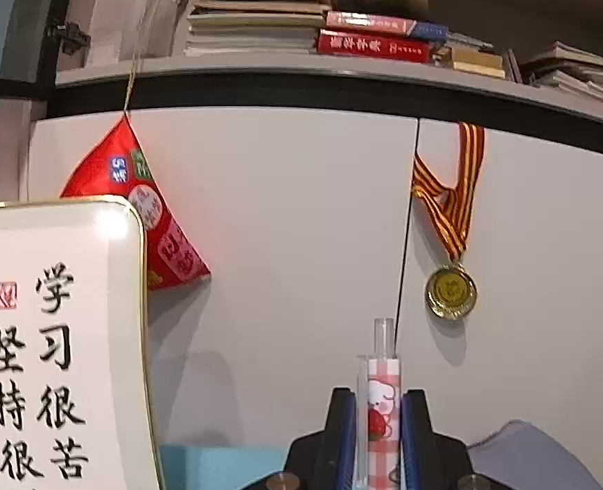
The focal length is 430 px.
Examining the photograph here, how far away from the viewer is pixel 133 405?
0.22 m

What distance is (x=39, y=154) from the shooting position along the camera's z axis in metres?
0.50

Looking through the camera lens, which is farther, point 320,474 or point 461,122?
point 461,122

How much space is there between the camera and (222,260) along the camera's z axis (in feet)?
1.66

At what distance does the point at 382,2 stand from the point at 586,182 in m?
0.41

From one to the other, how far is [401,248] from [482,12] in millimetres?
524

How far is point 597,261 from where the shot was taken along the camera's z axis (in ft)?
1.51

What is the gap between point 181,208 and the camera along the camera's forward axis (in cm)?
49.4

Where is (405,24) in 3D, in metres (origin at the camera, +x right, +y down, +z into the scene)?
(0.112, -0.269, 0.452)

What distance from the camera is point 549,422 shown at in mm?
508

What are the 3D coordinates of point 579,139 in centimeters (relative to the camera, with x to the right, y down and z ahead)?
(35.3, -15.0, 45.8)

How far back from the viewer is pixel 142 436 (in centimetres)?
21.5

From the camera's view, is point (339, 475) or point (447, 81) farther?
point (447, 81)

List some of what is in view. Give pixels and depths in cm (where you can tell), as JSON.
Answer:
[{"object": "framed calligraphy board", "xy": [28, 391], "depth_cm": 20.4}, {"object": "red pouch", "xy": [143, 204]}, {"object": "medal", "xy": [451, 290], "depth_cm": 47.1}]

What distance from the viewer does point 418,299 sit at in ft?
1.62

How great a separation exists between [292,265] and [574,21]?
0.73 metres

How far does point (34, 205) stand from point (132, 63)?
1.114ft

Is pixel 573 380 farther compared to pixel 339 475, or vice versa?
pixel 573 380
